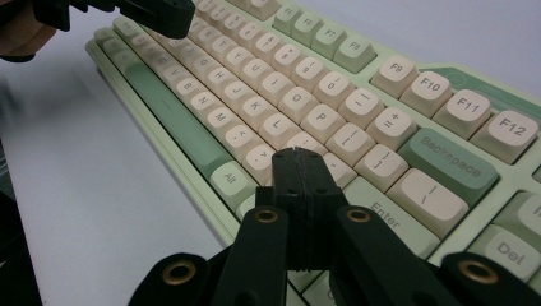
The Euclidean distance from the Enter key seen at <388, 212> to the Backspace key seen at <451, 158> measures thirty-six millimetres.
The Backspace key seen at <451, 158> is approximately eighteen millimetres in width.
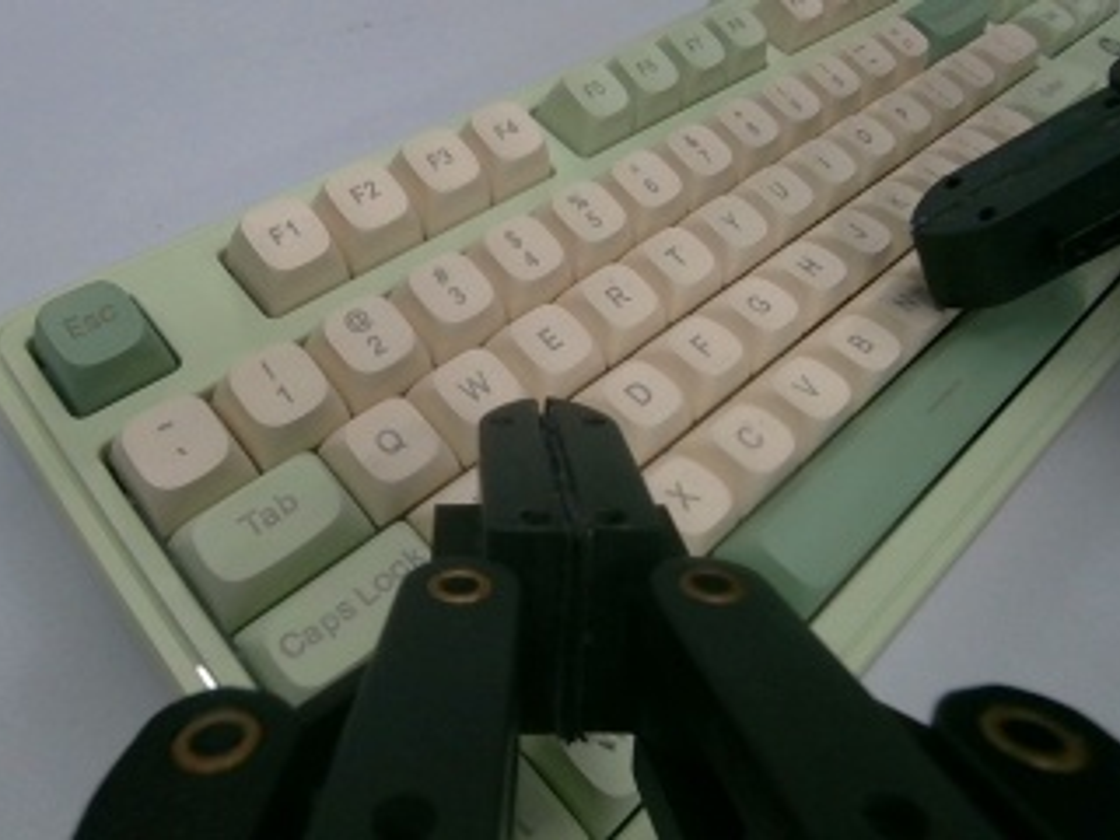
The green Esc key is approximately twenty-one millimetres in width.
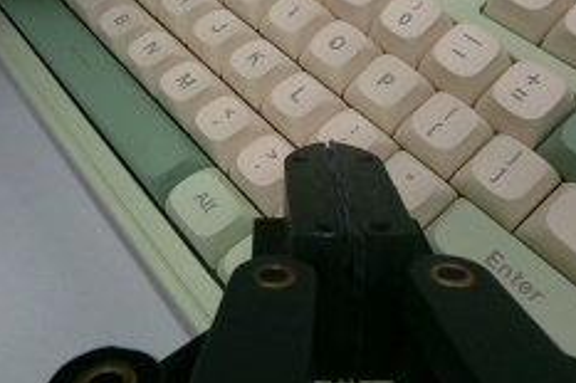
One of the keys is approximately seventeen millimetres in width.
